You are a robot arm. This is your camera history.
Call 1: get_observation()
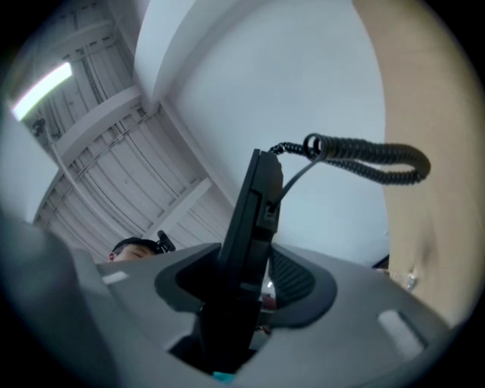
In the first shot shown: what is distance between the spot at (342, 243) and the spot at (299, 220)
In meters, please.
0.71 m
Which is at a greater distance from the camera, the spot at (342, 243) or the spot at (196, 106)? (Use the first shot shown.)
the spot at (342, 243)
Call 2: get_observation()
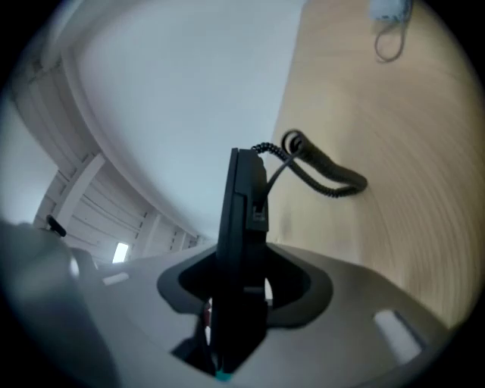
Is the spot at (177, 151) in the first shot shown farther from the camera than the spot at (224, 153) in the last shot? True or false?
true
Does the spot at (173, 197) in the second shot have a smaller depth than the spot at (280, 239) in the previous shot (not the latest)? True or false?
true
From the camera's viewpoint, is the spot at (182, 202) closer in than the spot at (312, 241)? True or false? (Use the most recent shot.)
false
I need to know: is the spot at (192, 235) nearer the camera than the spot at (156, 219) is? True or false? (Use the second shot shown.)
false
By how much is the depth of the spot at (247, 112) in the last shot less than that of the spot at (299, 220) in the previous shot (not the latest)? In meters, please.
0.77 m
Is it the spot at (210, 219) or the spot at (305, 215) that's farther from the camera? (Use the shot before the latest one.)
the spot at (210, 219)
